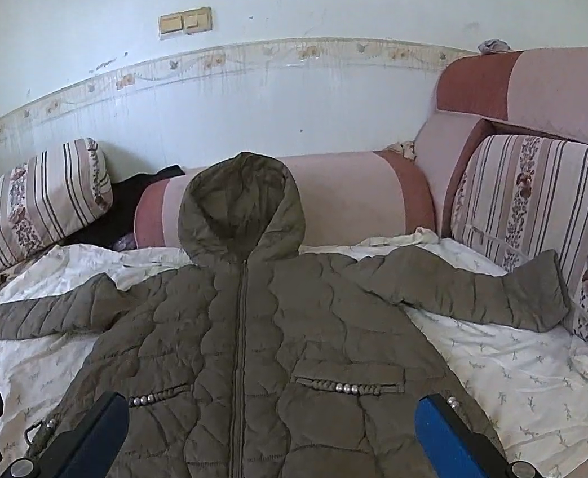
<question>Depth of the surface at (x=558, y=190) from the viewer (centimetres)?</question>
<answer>50.5 cm</answer>
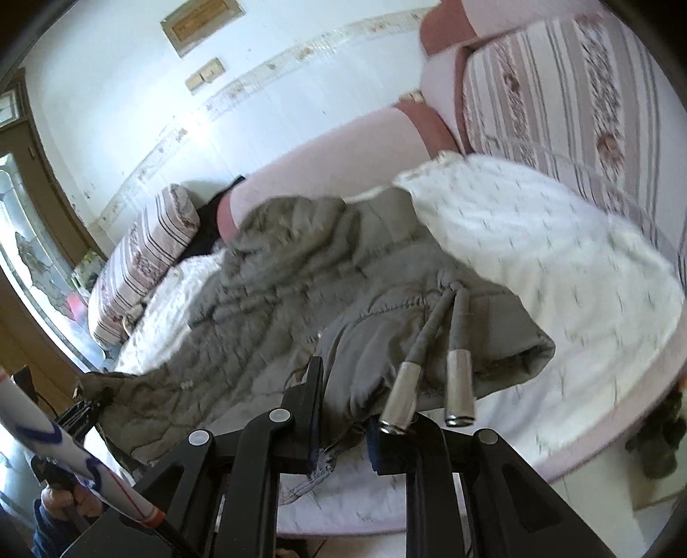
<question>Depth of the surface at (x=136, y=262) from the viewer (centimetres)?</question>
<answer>78.2 cm</answer>
